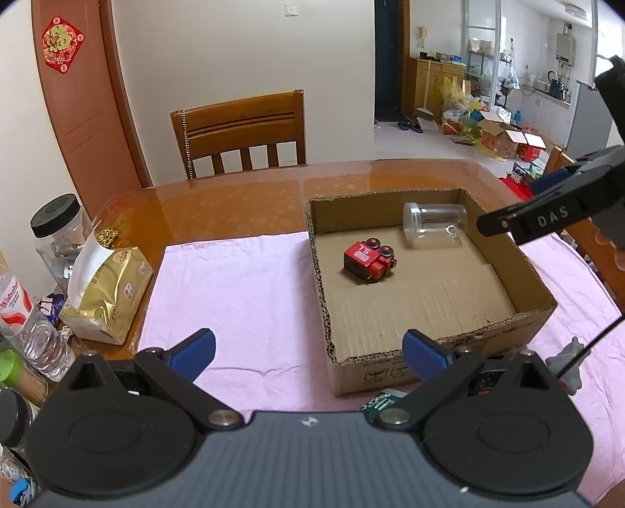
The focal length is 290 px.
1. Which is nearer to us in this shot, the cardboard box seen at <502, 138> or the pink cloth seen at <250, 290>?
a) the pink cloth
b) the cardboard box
a
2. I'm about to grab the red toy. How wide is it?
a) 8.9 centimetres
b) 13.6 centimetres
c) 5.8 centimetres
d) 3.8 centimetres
c
